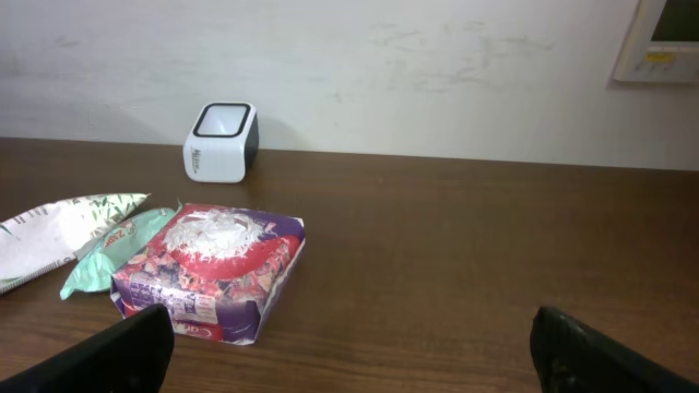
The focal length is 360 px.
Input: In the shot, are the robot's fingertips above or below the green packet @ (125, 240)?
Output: below
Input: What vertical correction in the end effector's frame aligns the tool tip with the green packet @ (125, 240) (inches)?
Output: down by 4.2 in
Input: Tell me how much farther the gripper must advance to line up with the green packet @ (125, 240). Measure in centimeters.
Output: 21.3 cm
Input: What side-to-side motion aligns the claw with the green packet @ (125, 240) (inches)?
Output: left by 8.4 in
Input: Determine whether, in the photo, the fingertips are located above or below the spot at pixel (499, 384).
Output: above
